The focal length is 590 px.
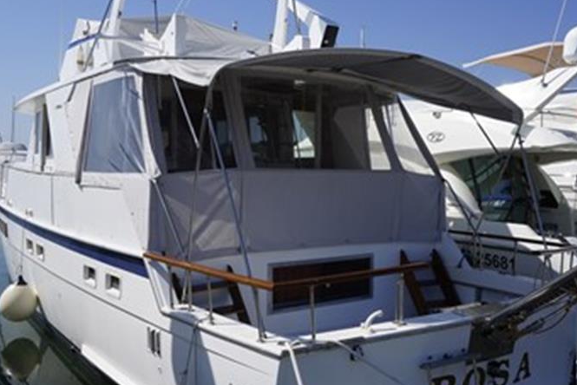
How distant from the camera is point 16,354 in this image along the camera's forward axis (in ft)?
27.0

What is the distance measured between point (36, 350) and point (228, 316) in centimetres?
444

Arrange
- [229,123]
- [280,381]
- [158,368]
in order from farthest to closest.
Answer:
[229,123]
[158,368]
[280,381]

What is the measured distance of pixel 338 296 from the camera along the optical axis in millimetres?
5746

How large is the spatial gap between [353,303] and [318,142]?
6.15 feet

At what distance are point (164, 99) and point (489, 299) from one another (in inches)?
146

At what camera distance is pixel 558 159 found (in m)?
11.1

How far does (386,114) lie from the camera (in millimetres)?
6746

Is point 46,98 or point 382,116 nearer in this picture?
point 382,116

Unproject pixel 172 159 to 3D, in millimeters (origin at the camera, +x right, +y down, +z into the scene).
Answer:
(-1100, -308, 5703)

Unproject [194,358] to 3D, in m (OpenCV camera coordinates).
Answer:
(-0.69, 1.22, 4.40)

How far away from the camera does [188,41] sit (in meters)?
6.43

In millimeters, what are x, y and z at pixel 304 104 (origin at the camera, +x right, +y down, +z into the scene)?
(173, -958, 6463)

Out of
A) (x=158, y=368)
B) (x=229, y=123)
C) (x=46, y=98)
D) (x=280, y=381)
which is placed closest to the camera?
(x=280, y=381)

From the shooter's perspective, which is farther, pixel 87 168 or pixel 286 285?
pixel 87 168

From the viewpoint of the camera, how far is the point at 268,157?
243 inches

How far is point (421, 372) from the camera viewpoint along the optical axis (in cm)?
403

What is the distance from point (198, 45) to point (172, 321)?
310 centimetres

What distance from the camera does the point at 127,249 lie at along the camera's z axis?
17.2 ft

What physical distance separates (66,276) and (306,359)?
410 centimetres

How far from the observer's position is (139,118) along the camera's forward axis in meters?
5.57

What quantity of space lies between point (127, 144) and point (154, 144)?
465 mm

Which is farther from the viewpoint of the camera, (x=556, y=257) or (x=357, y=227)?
(x=556, y=257)
